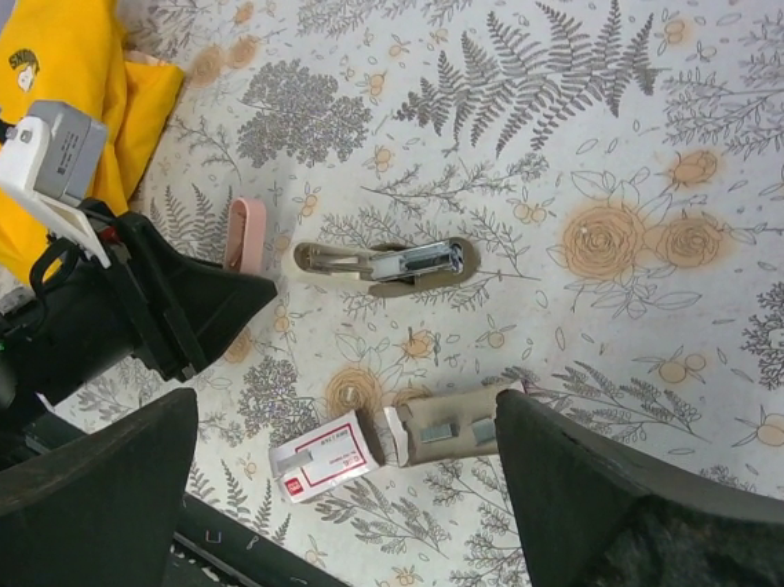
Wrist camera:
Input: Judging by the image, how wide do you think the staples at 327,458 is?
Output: 1.4 in
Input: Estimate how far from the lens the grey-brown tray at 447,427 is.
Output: 11.9 in
